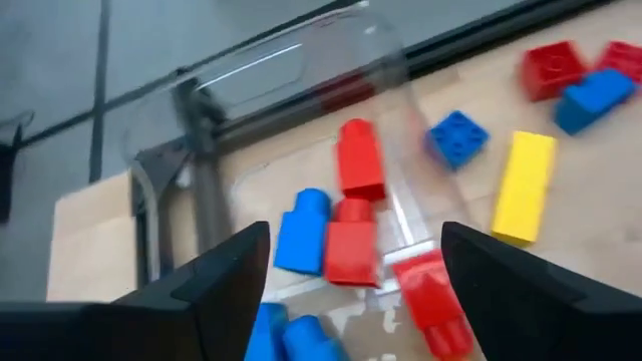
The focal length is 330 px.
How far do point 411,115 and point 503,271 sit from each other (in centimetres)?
20.8

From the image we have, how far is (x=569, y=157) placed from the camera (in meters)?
0.224

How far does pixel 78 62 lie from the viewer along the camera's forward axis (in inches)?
74.94

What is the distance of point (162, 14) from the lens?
185.1 centimetres

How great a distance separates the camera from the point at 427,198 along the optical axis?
0.240 metres

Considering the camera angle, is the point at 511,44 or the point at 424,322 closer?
the point at 424,322

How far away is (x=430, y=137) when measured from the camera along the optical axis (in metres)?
0.235

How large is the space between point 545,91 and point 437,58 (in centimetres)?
8.2

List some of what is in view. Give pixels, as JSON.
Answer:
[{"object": "clear bin", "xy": [261, 90]}]

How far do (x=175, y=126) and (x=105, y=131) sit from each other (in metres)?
1.649

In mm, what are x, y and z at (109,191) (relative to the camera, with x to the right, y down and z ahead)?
(-215, 7, 324)

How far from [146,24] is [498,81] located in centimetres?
214.3

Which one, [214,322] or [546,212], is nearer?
[214,322]

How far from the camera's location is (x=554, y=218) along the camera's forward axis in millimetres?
213

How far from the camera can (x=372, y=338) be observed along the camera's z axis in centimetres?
21.4

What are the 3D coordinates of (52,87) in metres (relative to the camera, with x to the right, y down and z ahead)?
(-1.595, -0.564, 1.889)

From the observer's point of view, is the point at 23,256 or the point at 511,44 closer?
the point at 511,44

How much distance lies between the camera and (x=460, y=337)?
0.573 ft
